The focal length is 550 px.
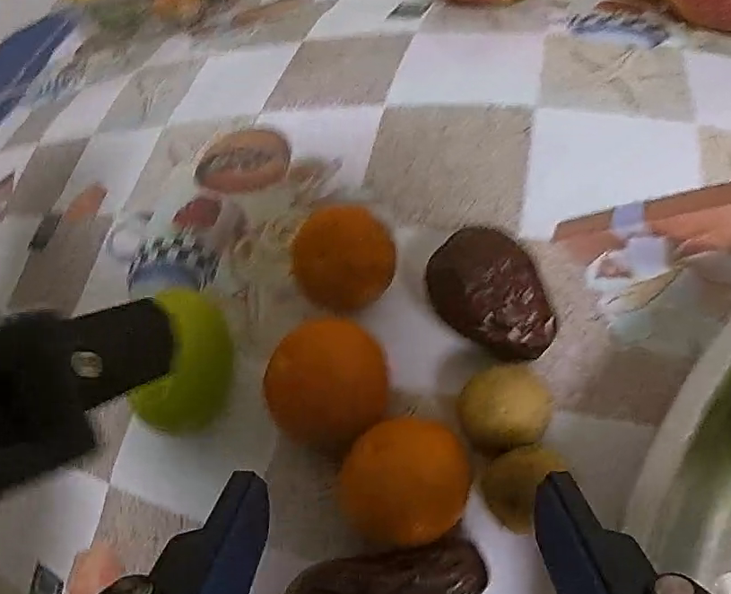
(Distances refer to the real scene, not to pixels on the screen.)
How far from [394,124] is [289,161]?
0.049 meters

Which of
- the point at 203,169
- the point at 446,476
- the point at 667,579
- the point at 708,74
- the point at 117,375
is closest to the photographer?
the point at 667,579

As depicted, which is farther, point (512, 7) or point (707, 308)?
point (512, 7)

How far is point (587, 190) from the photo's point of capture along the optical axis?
187 millimetres

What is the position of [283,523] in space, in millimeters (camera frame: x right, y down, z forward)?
(-27, 72, 164)

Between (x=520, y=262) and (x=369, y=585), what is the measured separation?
0.324ft

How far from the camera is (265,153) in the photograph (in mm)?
248

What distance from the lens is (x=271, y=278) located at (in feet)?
0.702

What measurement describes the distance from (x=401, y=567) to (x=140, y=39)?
0.419m

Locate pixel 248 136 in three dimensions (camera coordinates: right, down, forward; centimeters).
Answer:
(-5.8, -7.9, 25.8)

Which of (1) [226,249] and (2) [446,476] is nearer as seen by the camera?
(2) [446,476]

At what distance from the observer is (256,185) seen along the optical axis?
24.0cm

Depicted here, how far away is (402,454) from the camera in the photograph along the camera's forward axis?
0.136m

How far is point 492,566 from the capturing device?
0.458ft

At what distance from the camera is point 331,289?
178 mm

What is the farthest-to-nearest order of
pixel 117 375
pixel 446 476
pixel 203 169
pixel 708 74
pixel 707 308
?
pixel 203 169, pixel 708 74, pixel 707 308, pixel 446 476, pixel 117 375

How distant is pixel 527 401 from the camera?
14.2cm

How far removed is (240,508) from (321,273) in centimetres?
9.1

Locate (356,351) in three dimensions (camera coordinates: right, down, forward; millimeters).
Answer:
(-3, 15, 155)

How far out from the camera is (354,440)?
15.5cm

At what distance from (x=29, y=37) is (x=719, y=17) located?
68.8cm

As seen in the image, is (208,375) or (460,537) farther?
(208,375)
